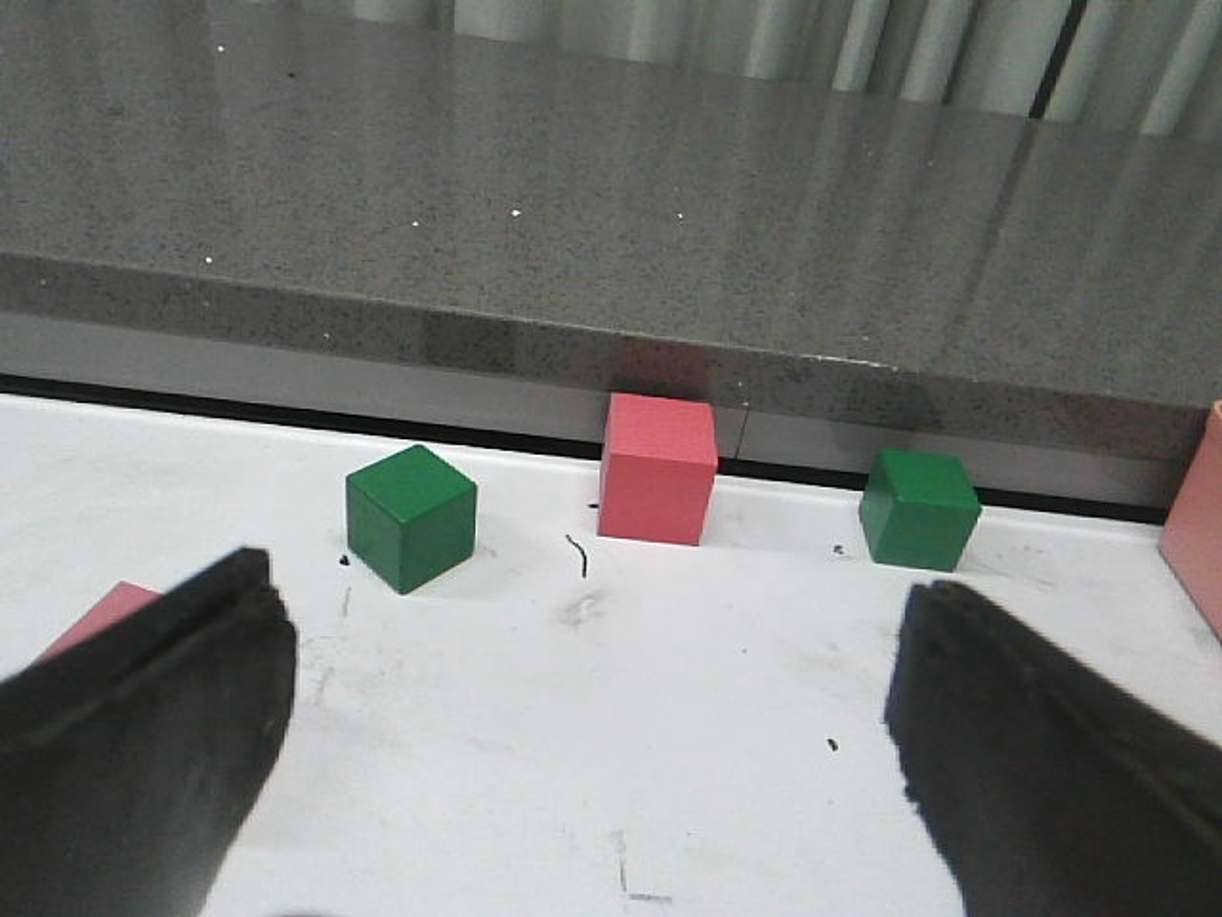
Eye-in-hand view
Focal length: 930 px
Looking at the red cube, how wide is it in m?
0.061 m
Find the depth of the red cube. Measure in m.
0.505 m
